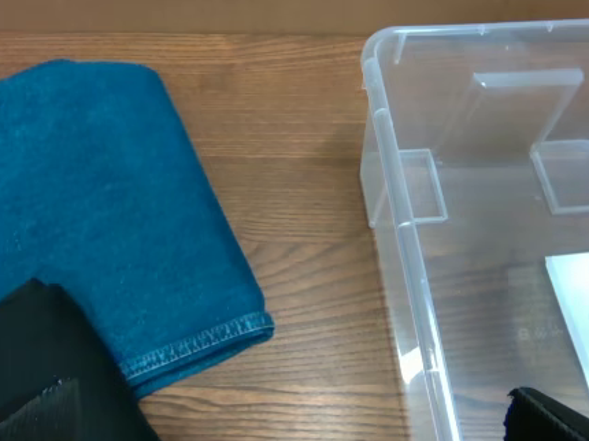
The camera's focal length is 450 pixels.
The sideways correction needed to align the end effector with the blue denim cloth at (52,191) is 186 millimeters left.
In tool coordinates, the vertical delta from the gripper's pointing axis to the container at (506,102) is 19 millimeters up.
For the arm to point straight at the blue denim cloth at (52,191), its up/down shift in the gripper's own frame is 41 millimeters down.
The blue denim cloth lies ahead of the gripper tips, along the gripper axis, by 258 millimeters.
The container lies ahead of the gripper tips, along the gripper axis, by 305 millimeters.
